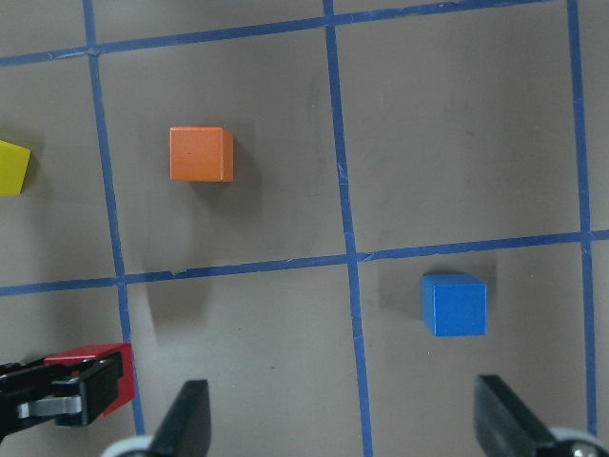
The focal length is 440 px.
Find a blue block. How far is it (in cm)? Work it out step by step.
Position in the image: (453, 297)
Opposite edges: (422, 305), (486, 305)
Span in the image = 486 - 422 = 64 px
Physical span ≈ 5.9 cm
Distance = focal length × physical span / span in the image = 440 × 5.9 / 64 = 40.6 cm
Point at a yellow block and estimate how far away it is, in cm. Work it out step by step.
Position in the image: (13, 156)
Opposite edges: (15, 145), (15, 194)
Span in the image = 194 - 145 = 49 px
Physical span ≈ 5.2 cm
Distance = focal length × physical span / span in the image = 440 × 5.2 / 49 = 46.7 cm
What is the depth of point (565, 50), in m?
0.428
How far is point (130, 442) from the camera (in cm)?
48.4
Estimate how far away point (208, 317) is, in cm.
46.8
